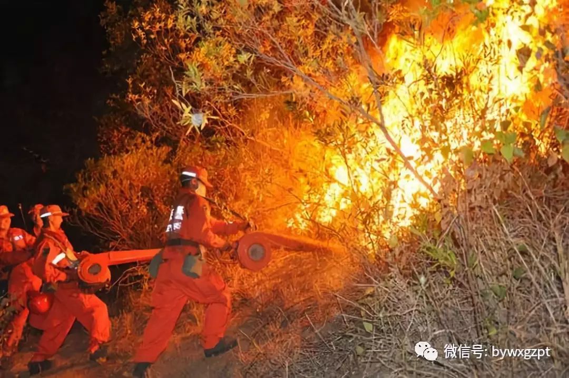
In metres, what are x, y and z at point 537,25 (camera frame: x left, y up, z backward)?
(-2.05, 1.33, -5.34)

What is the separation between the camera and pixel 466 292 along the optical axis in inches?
195

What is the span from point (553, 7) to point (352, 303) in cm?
286

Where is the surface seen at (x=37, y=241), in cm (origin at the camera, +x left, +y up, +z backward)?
(294, -62, -780)

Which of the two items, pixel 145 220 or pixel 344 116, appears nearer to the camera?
pixel 344 116

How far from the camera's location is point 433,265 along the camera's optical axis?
5.09 meters

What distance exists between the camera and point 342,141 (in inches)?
226

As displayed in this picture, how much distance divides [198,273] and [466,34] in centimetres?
340

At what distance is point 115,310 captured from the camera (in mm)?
9406

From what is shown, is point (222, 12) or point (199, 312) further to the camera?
point (199, 312)

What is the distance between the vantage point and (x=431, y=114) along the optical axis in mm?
5328

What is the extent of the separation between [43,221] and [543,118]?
5821mm

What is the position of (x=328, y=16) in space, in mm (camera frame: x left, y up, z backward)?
(-403, 1579, -6020)

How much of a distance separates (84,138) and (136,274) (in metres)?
7.63

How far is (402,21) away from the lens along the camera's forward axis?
5.71m

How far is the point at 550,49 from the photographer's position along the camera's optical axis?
15.2 ft

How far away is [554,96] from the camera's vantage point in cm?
482

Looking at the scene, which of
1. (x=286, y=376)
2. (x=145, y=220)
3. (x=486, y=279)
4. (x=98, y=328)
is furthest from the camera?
(x=145, y=220)

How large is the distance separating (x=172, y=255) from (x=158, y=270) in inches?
9.4

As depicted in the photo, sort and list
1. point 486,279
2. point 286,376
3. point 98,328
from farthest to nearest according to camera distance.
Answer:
point 98,328 > point 286,376 > point 486,279

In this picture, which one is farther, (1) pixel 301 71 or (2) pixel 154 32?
(2) pixel 154 32

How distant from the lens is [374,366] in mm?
5168

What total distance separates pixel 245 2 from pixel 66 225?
421 inches
